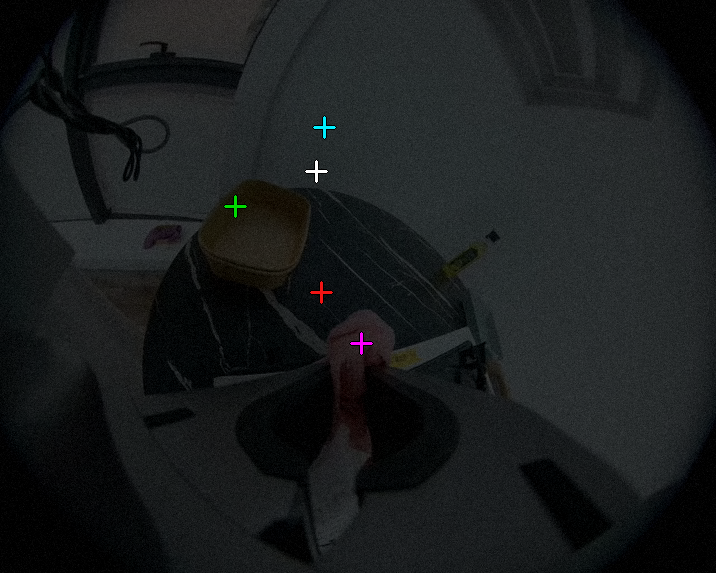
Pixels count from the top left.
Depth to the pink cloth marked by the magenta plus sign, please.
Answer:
9.4 cm
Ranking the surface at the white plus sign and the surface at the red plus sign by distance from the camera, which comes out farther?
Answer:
the surface at the white plus sign
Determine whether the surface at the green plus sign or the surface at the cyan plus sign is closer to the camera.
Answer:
the surface at the green plus sign
